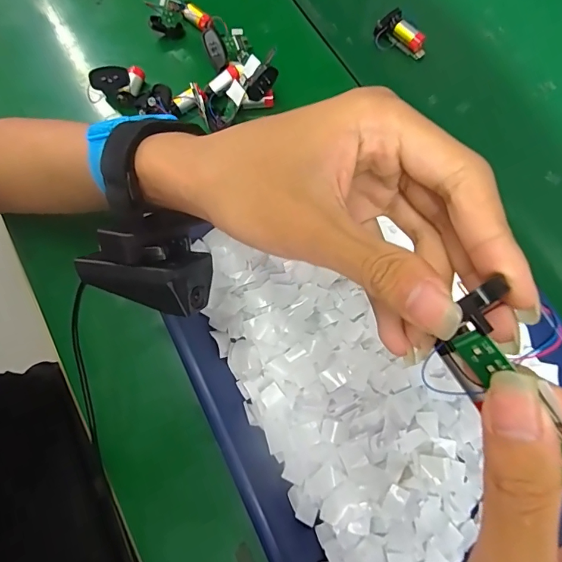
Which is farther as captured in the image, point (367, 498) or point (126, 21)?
point (126, 21)

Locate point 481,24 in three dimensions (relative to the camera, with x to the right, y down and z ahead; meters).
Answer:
(0.200, -0.255, 0.409)

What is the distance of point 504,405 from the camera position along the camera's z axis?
127 millimetres

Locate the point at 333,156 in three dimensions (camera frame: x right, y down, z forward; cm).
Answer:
(1.9, -4.5, 15.1)

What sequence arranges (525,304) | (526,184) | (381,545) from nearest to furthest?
1. (525,304)
2. (381,545)
3. (526,184)

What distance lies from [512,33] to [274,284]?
1.128 feet

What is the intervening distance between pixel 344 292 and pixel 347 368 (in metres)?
0.058

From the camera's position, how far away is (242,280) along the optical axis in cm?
34.0

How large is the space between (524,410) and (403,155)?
0.086m

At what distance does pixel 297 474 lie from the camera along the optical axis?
1.025ft

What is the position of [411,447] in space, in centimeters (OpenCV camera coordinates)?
(9.1, 11.5, 31.0)

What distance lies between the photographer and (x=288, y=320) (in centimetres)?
33.3

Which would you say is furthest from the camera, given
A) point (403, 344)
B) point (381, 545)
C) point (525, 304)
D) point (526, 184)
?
point (526, 184)

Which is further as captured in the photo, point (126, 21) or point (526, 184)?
point (126, 21)

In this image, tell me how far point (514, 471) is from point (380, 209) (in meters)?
0.106

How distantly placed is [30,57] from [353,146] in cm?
43.7

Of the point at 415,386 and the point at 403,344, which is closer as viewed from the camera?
the point at 403,344

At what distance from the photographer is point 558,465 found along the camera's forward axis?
0.400ft

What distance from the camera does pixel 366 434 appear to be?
1.024ft

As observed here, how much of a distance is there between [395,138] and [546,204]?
294 mm

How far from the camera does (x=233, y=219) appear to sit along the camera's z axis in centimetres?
16.2

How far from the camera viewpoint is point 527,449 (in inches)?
4.83

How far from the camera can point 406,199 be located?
17.1cm
